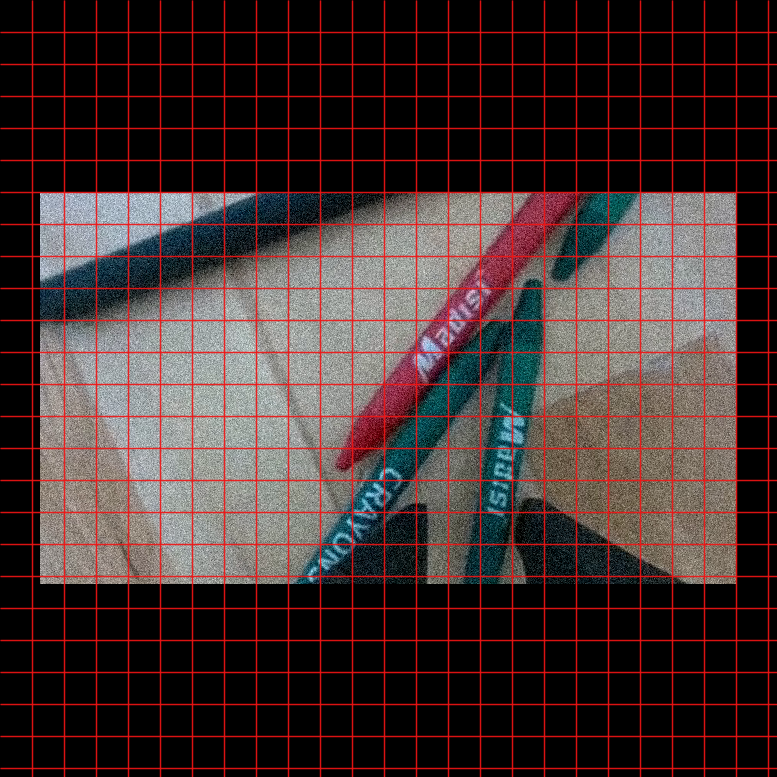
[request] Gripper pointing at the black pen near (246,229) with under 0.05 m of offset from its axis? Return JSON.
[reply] {"value": false}
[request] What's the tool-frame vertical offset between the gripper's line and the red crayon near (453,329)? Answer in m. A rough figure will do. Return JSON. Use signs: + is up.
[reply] {"up_m": 0.04}
